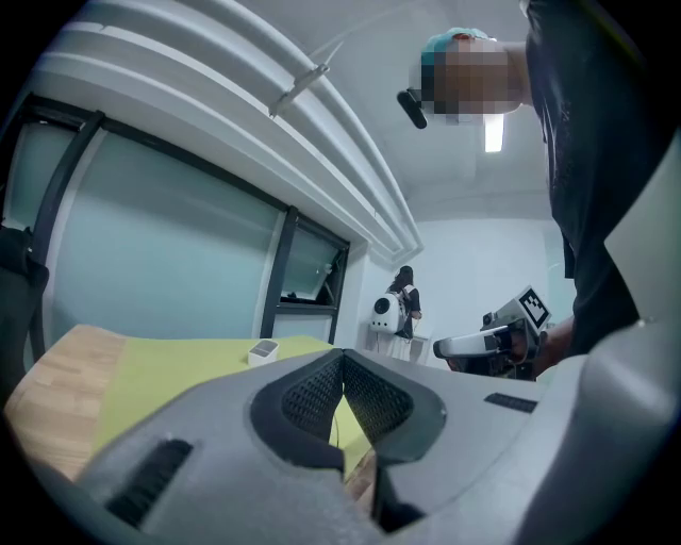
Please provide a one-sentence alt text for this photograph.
A fisheye view over a gripper shows a covered table beside frosted windows, with a person standing on the right holding a device.

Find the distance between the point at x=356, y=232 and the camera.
5.7 ft

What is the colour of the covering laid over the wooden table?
The covering is yellow-green.

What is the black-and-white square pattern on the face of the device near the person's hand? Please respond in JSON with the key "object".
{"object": "fiducial marker"}

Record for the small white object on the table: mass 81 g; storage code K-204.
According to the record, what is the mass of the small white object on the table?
81 g

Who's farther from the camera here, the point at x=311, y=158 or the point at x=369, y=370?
the point at x=311, y=158

